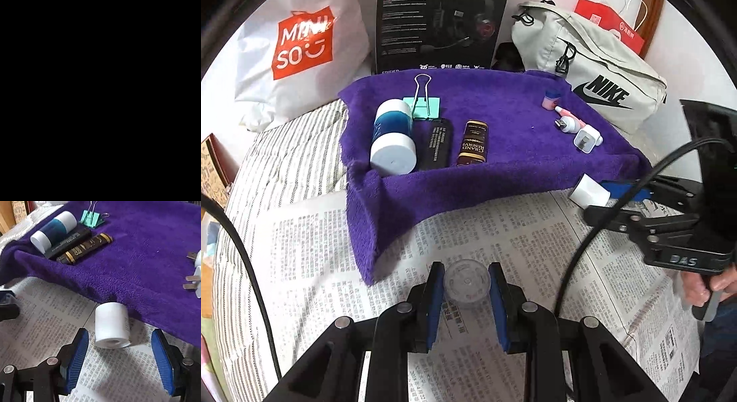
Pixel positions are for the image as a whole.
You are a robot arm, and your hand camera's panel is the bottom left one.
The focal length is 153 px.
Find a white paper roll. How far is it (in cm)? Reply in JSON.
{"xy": [112, 326], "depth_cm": 11.0}
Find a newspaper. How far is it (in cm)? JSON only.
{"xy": [47, 323], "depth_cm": 14.9}
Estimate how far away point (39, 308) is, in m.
0.160
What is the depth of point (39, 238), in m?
0.186
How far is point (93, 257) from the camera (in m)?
0.191
